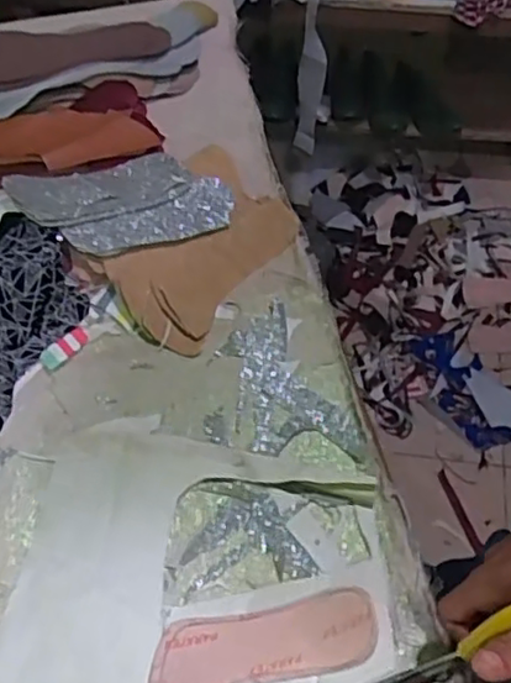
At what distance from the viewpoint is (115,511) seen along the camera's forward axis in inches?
24.56

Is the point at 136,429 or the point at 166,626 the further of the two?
the point at 136,429

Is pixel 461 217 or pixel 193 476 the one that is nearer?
pixel 193 476

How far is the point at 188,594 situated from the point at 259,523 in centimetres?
7.5

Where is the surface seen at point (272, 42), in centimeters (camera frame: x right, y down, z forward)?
(3.2, -58.7, 143.9)

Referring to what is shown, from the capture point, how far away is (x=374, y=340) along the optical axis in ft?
5.11

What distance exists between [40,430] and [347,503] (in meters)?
0.27

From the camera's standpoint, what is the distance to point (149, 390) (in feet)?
2.22

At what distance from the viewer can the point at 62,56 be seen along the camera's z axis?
86.8cm

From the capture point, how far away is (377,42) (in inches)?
59.88

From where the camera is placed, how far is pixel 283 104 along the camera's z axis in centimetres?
150.2

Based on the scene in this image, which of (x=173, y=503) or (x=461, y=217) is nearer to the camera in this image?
(x=173, y=503)

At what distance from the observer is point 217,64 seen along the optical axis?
875 mm

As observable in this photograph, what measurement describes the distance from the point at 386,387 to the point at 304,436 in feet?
2.95

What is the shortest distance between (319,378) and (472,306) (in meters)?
1.02

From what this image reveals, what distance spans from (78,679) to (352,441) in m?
0.27

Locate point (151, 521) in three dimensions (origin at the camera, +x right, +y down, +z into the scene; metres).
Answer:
(-0.082, 0.142, 0.618)

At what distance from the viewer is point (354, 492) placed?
0.61 metres

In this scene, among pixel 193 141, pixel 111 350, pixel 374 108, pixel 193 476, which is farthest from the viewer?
pixel 374 108

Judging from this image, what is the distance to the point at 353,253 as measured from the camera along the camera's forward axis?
1.66 meters

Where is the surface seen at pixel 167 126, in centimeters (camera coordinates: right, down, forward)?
(-10.0, -24.3, 84.0)

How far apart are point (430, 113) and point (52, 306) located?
1.13 m

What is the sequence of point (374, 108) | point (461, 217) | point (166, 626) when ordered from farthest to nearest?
point (461, 217), point (374, 108), point (166, 626)
